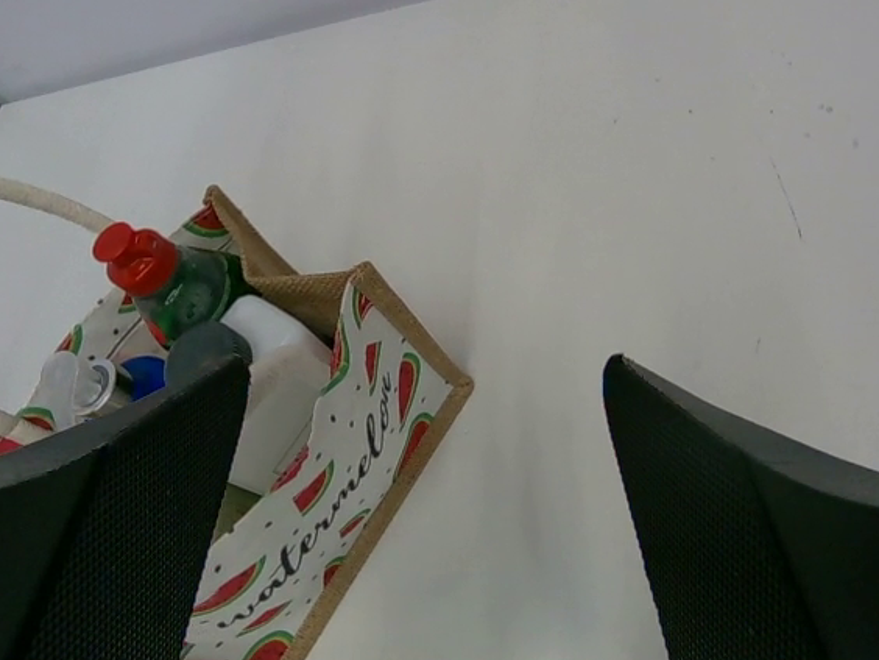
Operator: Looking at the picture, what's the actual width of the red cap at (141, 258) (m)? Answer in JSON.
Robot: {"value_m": 0.036}
